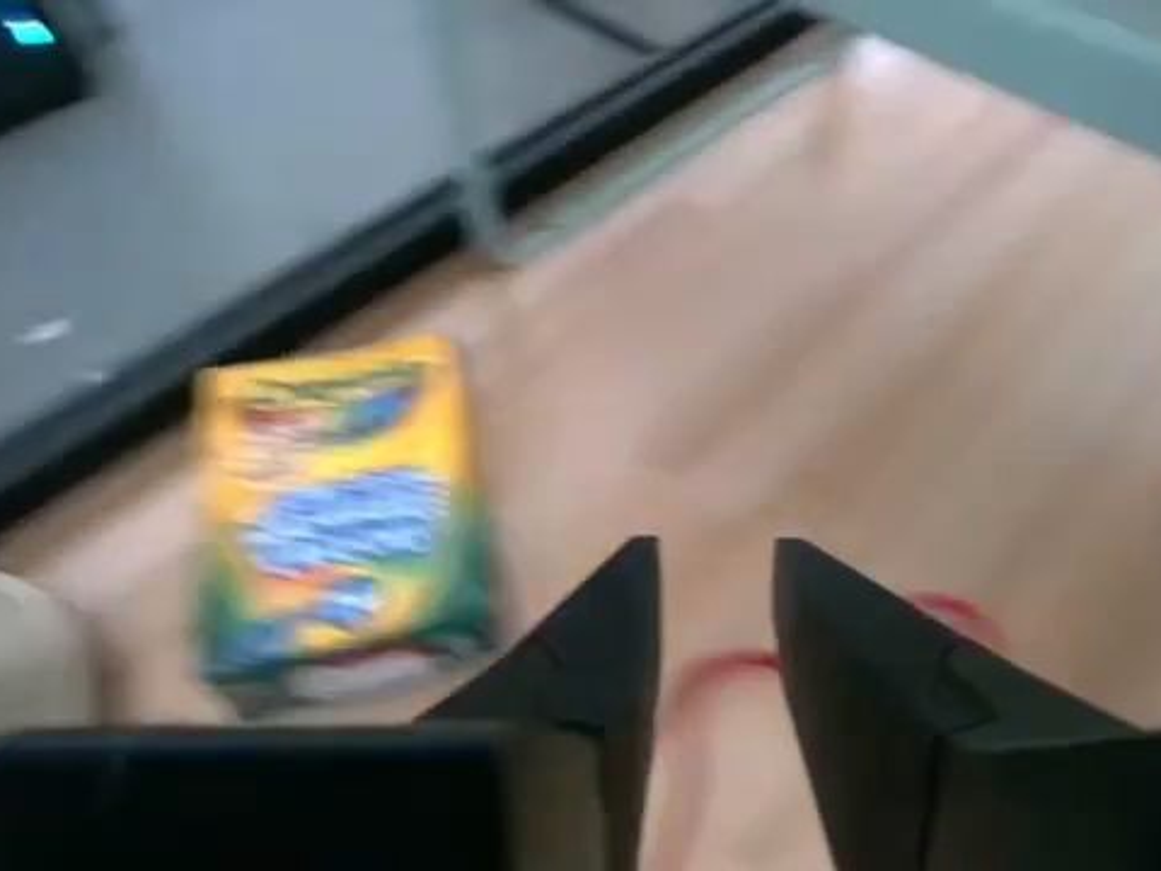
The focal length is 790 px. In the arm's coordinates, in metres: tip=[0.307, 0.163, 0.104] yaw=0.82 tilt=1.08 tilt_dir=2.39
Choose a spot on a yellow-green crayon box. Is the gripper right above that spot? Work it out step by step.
Yellow-green crayon box: at (344, 603)
Spot straight below the gripper: (692, 816)
Error right in the image ~ -0.086 m
Error up in the image ~ 0.040 m
Image right, in the arm's axes = (cos(yaw), sin(yaw)) = (cos(0.82), sin(0.82)) = (0.682, 0.731)
Image up, in the arm's axes = (-sin(yaw), cos(yaw)) = (-0.731, 0.682)
Move = error right * image right + error up * image up = -0.086 * (0.682, 0.731) + 0.040 * (-0.731, 0.682) = (-0.088, -0.036) m
Target = tip + move = (0.307, 0.163) + (-0.088, -0.036) = (0.219, 0.127) m
Length of the move = sqrt((-0.088)**2 + (-0.036)**2) = 0.095 m
Lined up (within 0.02 m)? 0.095 >= 0.02, so no
